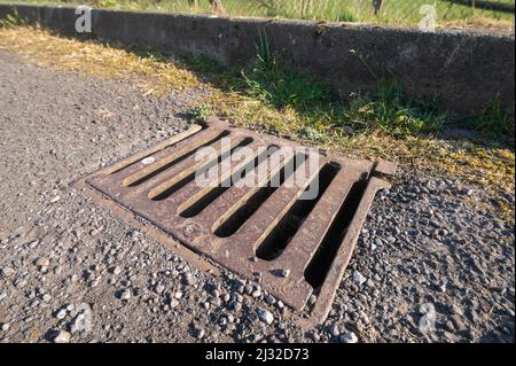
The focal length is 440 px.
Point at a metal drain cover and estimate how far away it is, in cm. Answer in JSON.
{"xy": [253, 204], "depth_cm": 72.3}
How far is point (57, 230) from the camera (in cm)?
63.8
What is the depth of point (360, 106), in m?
0.88
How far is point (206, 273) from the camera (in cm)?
57.5
